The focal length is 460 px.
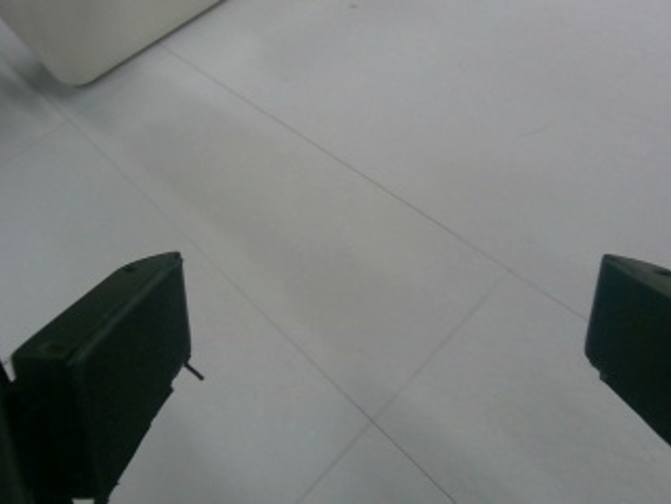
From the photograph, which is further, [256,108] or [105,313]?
[256,108]

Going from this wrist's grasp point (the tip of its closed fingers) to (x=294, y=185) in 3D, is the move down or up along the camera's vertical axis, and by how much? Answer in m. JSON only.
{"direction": "up", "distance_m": 0.044}

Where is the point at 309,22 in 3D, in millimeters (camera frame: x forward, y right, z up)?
(348, -20, 176)

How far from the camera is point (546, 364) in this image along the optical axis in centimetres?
18.7

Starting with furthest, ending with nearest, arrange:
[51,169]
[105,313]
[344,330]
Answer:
[51,169] > [344,330] > [105,313]

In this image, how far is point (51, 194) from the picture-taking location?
0.296 meters

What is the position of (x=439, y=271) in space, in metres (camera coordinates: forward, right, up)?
(0.218, 0.050, -0.010)

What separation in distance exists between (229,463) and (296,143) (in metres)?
0.179

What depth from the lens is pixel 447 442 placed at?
0.178m

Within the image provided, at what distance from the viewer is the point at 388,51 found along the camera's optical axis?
1.024 feet

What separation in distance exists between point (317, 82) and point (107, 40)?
0.535 ft

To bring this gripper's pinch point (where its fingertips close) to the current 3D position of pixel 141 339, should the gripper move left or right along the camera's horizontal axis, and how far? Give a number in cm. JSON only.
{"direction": "left", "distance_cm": 4.4}

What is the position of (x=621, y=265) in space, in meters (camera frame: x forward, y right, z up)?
(0.086, 0.055, -0.003)

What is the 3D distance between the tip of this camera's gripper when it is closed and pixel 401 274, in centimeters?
11.0

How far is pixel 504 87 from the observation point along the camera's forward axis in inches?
10.82

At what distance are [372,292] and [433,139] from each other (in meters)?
0.102

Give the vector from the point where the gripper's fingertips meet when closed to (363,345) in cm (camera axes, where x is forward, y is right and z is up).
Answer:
(9.3, 0.2, -3.6)

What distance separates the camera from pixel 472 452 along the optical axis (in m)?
0.175

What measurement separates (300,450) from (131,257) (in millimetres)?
145

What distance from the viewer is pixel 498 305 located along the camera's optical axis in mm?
204

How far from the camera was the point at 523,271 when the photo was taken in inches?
8.26

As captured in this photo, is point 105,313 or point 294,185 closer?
point 105,313

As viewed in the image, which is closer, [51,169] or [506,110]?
[506,110]

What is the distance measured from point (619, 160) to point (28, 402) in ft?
0.863

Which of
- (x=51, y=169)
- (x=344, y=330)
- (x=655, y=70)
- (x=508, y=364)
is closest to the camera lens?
(x=508, y=364)

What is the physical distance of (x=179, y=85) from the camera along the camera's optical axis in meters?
0.332

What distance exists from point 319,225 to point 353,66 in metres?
0.132
